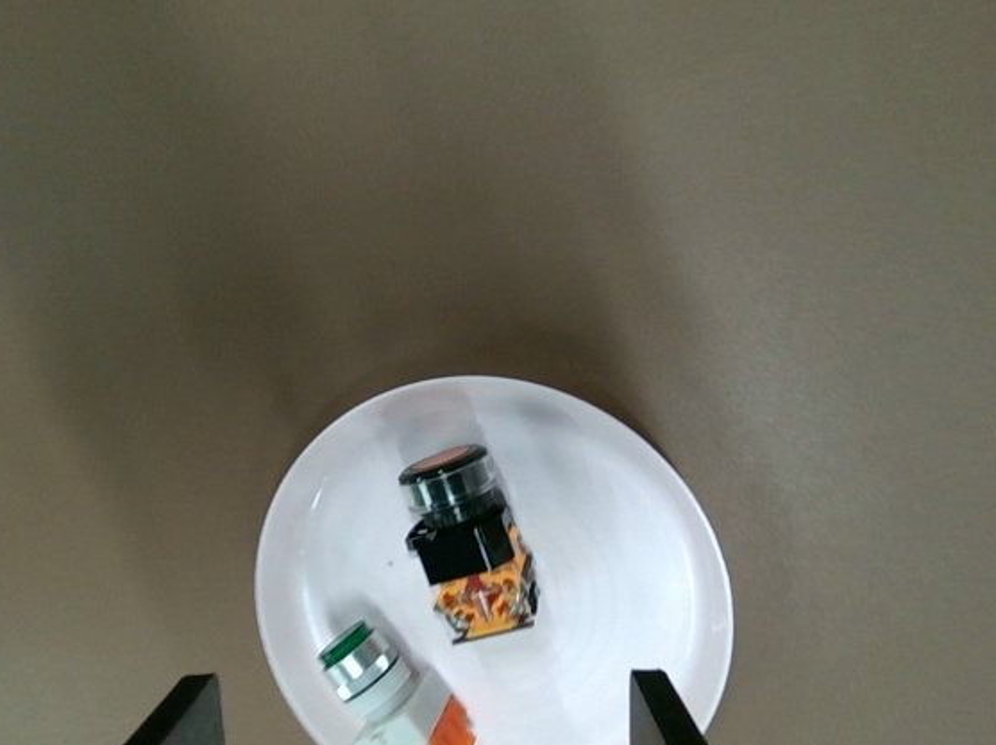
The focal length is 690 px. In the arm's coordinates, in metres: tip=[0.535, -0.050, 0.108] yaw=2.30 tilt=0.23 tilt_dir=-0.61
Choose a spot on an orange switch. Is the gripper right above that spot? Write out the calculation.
Orange switch: pixel (467, 545)
Spot straight below the gripper: (492, 559)
Error right in the picture ≈ -0.009 m
Error up in the picture ≈ 0.005 m
Picture right, in the arm's axes = (cos(yaw), sin(yaw)) = (cos(2.30), sin(2.30)) = (-0.666, 0.746)
Picture up, in the arm's axes = (-sin(yaw), cos(yaw)) = (-0.746, -0.666)
Move = error right × picture right + error up × picture up = -0.009 × (-0.666, 0.746) + 0.005 × (-0.746, -0.666) = (0.002, -0.010) m
Goal = tip + move = (0.535, -0.050) + (0.002, -0.010) = (0.537, -0.060) m
Length of the move = √(0.002² + (-0.010)²) = 0.010 m
Lined up (within 0.02 m)? 0.010 < 0.02, so yes
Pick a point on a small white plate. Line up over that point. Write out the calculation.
Small white plate: pixel (626, 590)
Spot straight below the gripper: (492, 559)
Error right in the picture ≈ 0.048 m
Error up in the picture ≈ -0.019 m
Picture right, in the arm's axes = (cos(yaw), sin(yaw)) = (cos(2.30), sin(2.30)) = (-0.666, 0.746)
Picture up, in the arm's axes = (-sin(yaw), cos(yaw)) = (-0.746, -0.666)
Move = error right × picture right + error up × picture up = 0.048 × (-0.666, 0.746) + (-0.019) × (-0.746, -0.666) = (-0.018, 0.048) m
Goal = tip + move = (0.535, -0.050) + (-0.018, 0.048) = (0.517, -0.002) m
Length of the move = √((-0.018)² + 0.048²) = 0.051 m
Lined up before the move (within 0.02 m)? 0.051 ≥ 0.02, so no
